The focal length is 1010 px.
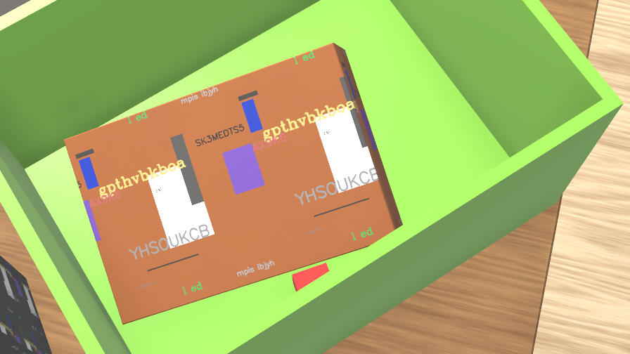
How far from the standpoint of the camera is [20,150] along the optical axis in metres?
0.89

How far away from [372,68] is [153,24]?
0.728 ft

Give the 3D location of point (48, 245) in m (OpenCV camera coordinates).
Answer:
(-0.188, 0.048, 0.711)

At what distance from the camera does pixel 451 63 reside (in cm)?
92.9

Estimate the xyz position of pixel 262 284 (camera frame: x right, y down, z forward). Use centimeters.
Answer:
(-4.6, 9.5, 88.7)

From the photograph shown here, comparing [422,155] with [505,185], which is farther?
[422,155]

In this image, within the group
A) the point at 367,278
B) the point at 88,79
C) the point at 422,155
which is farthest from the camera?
the point at 422,155

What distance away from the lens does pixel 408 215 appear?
0.91 m

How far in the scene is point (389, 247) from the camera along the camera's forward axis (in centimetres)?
67.3

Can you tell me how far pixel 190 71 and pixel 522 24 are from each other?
337 mm

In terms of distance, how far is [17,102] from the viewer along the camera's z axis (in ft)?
2.71

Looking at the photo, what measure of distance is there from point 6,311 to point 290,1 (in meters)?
0.39

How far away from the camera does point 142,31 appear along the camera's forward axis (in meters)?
0.84

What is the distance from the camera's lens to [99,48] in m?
0.83

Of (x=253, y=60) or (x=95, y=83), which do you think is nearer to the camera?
(x=95, y=83)

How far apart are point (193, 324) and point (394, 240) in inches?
10.65

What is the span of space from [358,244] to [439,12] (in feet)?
0.77

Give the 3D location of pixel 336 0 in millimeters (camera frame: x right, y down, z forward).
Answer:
(21, -172, 983)

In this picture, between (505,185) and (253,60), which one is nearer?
(505,185)

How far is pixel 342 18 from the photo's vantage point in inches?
38.44

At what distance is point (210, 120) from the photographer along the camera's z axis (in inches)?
31.64

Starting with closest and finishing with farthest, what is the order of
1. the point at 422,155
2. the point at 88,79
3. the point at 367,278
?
the point at 367,278 < the point at 88,79 < the point at 422,155

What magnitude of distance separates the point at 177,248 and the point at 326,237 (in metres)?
0.12
